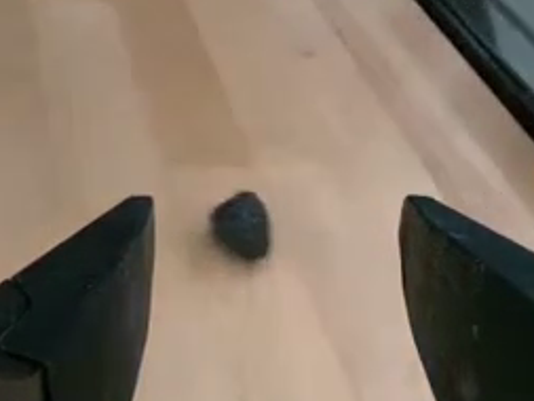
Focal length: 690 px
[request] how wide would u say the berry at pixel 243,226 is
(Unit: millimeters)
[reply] 24 millimeters
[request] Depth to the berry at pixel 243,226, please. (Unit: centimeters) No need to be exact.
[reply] 27 centimeters
